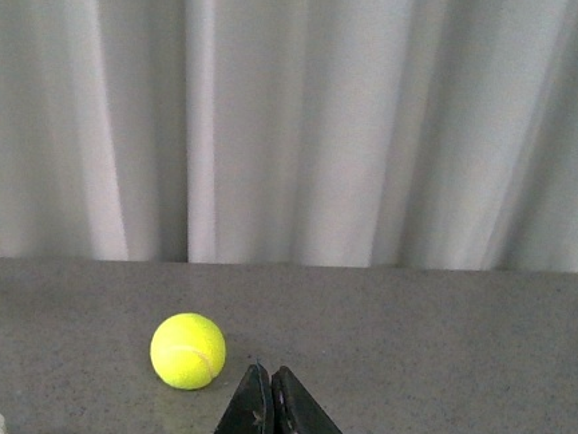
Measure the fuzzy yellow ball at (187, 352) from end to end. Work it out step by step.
Physical size ≈ 6.5 cm
Endpoints: (187, 314), (187, 389)
Size in the image = 389 - 314 = 75 px
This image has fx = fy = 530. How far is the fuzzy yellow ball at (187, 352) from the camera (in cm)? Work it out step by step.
Distance = focal length * physical size / size in the image = 530 * 6.5 / 75 = 45.9 cm
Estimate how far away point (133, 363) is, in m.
0.51
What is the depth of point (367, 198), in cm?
63.0
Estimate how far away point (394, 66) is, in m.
0.54
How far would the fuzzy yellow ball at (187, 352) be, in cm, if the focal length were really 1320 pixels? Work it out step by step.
Distance = focal length * physical size / size in the image = 1320 * 6.5 / 75 = 114.4 cm
